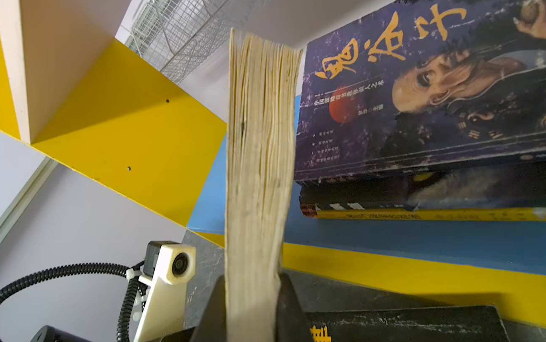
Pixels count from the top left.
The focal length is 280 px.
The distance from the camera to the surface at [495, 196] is 6.6 in.
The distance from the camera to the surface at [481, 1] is 7.7 in.
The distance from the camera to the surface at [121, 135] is 16.2 in.
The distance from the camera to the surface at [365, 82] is 9.7 in.
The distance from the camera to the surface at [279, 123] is 4.1 in.
